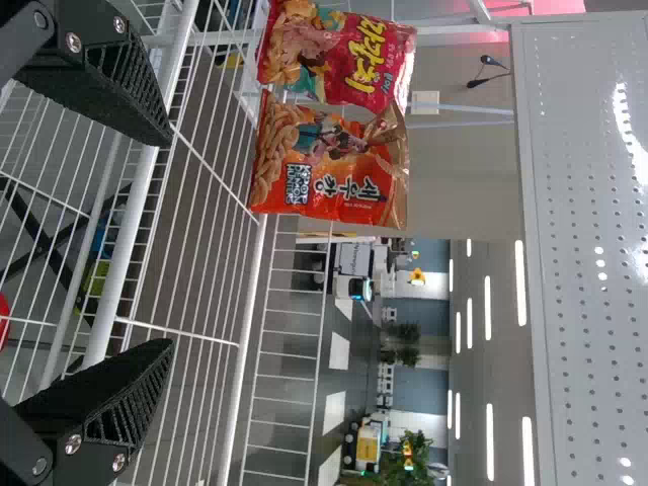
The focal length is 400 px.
Question: Calculate the distance from point (538,187) to the orange bag located at (329,167).
Answer: 26.7 cm.

Question: Calculate the distance from point (372,33) to point (343,284).
Answer: 392.1 cm.

Question: Calculate the distance from point (482,233) to point (452,58).
Answer: 88.7 cm.

Question: Calculate the distance from point (541,81) to point (387,56).
Answer: 21.9 cm.

Question: The orange bag located at (329,167) is how far from the camera?
Answer: 49.9 cm.

Question: which one closer to camera, point (482,233) or point (387,56)?
Answer: Point (387,56).

Question: Is point (452,58) nearer the camera than point (343,284), or is it the reverse?
Answer: Point (452,58).

Question: Please tell me the depth of point (541,81) as seen from the camera.
Answer: 55.4 cm.

